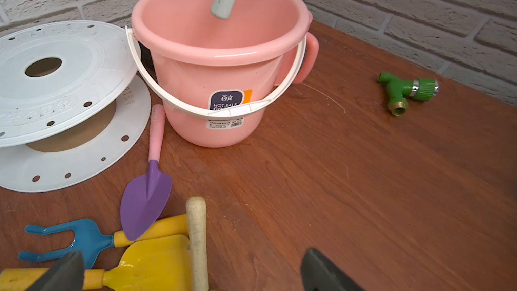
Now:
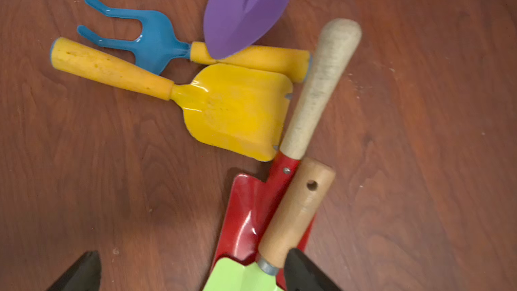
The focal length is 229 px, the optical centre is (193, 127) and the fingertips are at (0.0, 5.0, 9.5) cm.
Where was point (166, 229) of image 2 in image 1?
out of view
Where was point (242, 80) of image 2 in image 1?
[155, 248]
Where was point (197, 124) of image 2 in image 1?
out of view
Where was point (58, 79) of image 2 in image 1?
out of view
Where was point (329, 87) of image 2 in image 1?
[201, 236]
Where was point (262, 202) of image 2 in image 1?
out of view
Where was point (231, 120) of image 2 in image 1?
[155, 283]
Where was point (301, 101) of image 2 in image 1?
[191, 250]
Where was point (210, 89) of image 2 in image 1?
[134, 264]
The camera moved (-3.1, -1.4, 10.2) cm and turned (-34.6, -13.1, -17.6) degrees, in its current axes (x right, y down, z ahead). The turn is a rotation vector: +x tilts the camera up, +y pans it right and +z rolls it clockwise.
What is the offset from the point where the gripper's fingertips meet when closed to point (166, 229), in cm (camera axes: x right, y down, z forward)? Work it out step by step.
Same point in image 1: out of view, so can't triangulate
Depth by eye ≈ 19.7 cm
Right of the camera ≈ -2.4 cm
Down from the camera ≈ 8.2 cm
Offset = (right, down, depth) - fingertips = (-2.4, 8.2, 19.7) - (0.0, 5.0, 9.5) = (-2.4, 3.2, 10.2) cm
Would the fingertips close on that exact spot? no
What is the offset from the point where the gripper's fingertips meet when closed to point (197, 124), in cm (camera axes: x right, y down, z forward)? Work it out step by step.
Same point in image 1: out of view, so can't triangulate
Depth by eye ≈ 19.9 cm
Right of the camera = (x - centre x) · depth / focal length = (197 - 193) · 19.9 / 229 = 0.3 cm
Down from the camera = (y - centre y) · depth / focal length = (124 - 127) · 19.9 / 229 = -0.3 cm
Offset = (right, down, depth) - fingertips = (0.3, -0.3, 19.9) - (0.0, 5.0, 9.5) = (0.3, -5.3, 10.4) cm
Would the fingertips close on that exact spot? no
